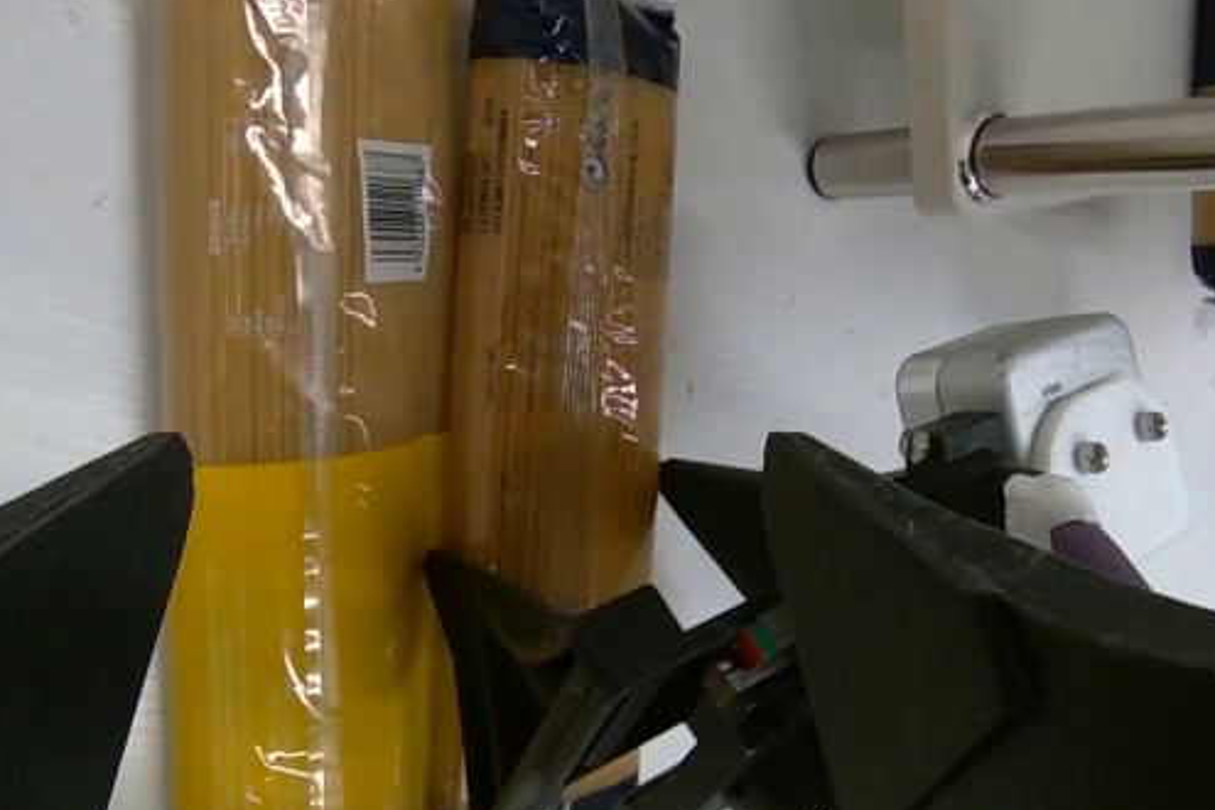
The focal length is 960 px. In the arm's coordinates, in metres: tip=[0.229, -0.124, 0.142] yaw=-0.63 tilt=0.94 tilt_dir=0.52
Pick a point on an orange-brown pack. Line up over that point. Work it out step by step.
Orange-brown pack: pixel (551, 285)
Spot straight below the gripper: (274, 391)
Error right in the picture ≈ 0.080 m
Error up in the picture ≈ 0.026 m
Picture right, in the arm's axes = (cos(yaw), sin(yaw)) = (cos(-0.63), sin(-0.63)) = (0.808, -0.589)
Picture up, in the arm's axes = (-sin(yaw), cos(yaw)) = (0.589, 0.808)
Move = error right * picture right + error up * picture up = 0.080 * (0.808, -0.589) + 0.026 * (0.589, 0.808) = (0.080, -0.026) m
Goal = tip + move = (0.229, -0.124) + (0.080, -0.026) = (0.309, -0.150) m
Length of the move = sqrt(0.080^2 + (-0.026)^2) = 0.084 m
Lined up before the move (within 0.02 m)? 0.084 >= 0.02, so no
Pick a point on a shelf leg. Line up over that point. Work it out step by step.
Shelf leg: pixel (1091, 150)
Spot straight below the gripper: (274, 391)
Error right in the picture ≈ 0.216 m
Error up in the picture ≈ 0.065 m
Picture right, in the arm's axes = (cos(yaw), sin(yaw)) = (cos(-0.63), sin(-0.63)) = (0.808, -0.589)
Picture up, in the arm's axes = (-sin(yaw), cos(yaw)) = (0.589, 0.808)
Move = error right * picture right + error up * picture up = 0.216 * (0.808, -0.589) + 0.065 * (0.589, 0.808) = (0.213, -0.075) m
Goal = tip + move = (0.229, -0.124) + (0.213, -0.075) = (0.442, -0.199) m
Length of the move = sqrt(0.213^2 + (-0.075)^2) = 0.226 m
Lined up before the move (within 0.02 m)? 0.226 >= 0.02, so no
